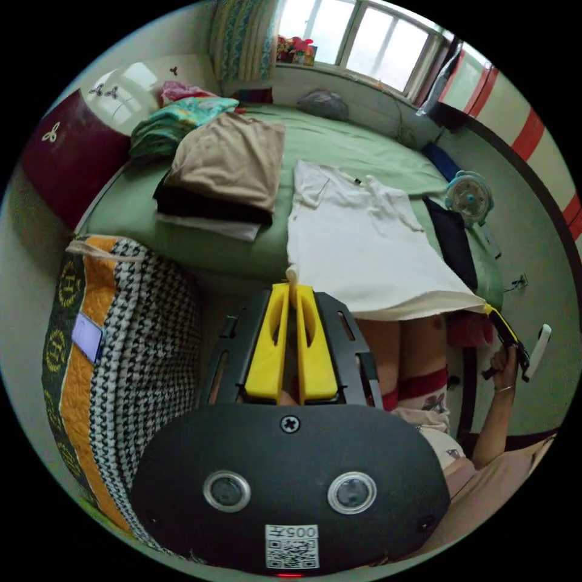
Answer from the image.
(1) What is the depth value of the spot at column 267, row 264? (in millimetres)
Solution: 380
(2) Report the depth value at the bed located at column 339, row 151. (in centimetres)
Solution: 56.5
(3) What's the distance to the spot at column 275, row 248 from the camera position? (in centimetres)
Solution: 37.3
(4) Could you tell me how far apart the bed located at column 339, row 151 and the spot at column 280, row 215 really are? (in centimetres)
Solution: 50.9
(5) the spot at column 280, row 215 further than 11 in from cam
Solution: Yep
